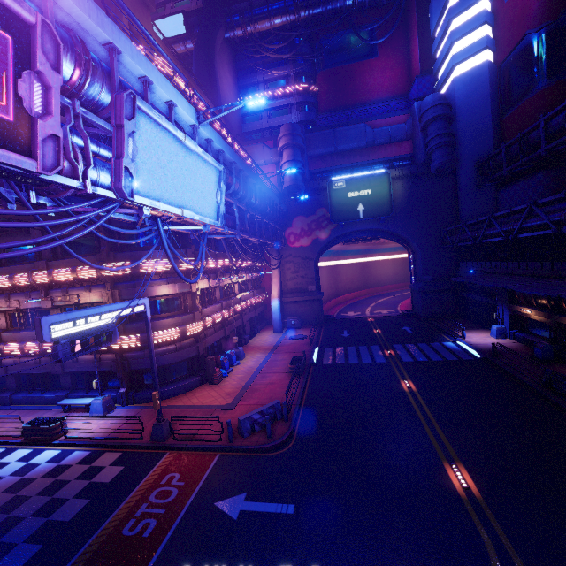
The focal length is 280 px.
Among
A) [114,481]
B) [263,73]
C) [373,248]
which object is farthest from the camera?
[373,248]

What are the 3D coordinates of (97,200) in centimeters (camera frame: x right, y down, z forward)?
(-583, -260, 890)

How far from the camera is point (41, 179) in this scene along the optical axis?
6785 millimetres

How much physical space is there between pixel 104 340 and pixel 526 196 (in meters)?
34.1

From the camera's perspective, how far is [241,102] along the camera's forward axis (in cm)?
1284

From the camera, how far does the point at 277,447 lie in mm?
13117

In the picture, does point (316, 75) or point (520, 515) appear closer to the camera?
point (520, 515)

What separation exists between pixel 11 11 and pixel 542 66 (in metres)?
35.5

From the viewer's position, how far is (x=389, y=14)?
3941cm

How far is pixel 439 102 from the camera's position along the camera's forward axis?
30.7 metres

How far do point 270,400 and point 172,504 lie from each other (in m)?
7.84

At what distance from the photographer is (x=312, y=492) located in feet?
33.9

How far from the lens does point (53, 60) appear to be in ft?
19.8

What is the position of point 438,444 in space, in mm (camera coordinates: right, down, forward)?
(6706, 6973, 12227)

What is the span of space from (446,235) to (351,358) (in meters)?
21.2

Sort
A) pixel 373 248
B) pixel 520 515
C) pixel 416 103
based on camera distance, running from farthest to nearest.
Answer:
pixel 373 248 → pixel 416 103 → pixel 520 515

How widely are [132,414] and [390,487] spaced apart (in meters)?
15.1

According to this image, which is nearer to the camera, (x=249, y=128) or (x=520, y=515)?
(x=520, y=515)

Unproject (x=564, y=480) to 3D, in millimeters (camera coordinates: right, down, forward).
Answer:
(9697, 6804, 9742)

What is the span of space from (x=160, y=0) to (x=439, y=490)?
240ft

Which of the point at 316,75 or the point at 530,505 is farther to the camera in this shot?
the point at 316,75

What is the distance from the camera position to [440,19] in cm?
3491

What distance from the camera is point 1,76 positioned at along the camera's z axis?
17.1 ft
